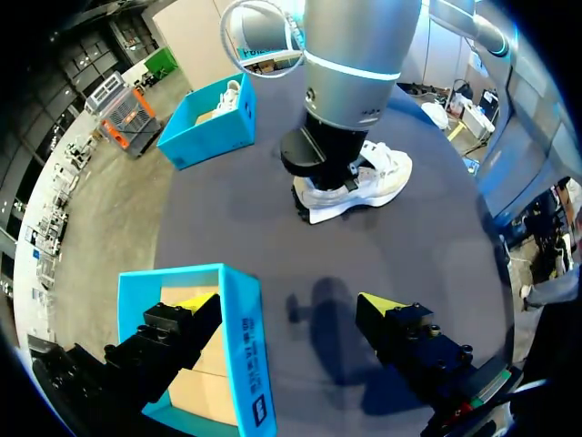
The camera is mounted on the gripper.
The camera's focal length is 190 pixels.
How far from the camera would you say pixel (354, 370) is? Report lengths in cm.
Maybe 26.6 centimeters.
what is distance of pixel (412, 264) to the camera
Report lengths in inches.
Approximately 12.8 inches.
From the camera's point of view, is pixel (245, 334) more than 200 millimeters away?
Yes.
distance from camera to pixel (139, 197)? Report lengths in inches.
Roughly 74.2 inches.
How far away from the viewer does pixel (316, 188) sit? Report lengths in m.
Approximately 0.343 meters.
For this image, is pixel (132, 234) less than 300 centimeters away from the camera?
Yes.
